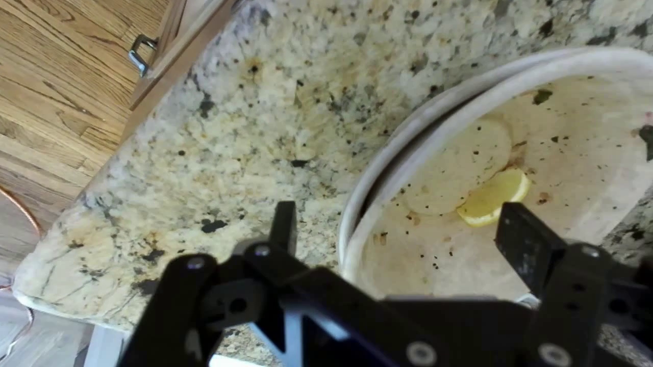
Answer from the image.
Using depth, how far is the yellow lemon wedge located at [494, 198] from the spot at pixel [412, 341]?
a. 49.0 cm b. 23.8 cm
b
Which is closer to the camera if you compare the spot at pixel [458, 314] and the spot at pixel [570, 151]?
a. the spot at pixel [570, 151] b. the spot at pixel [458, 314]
b
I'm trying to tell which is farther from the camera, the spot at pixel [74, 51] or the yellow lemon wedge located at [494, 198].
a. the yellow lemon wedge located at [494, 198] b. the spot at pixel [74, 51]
b
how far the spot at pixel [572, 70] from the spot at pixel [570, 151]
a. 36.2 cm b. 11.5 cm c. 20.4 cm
b
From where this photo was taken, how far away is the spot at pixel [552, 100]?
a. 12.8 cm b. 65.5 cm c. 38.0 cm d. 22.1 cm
d
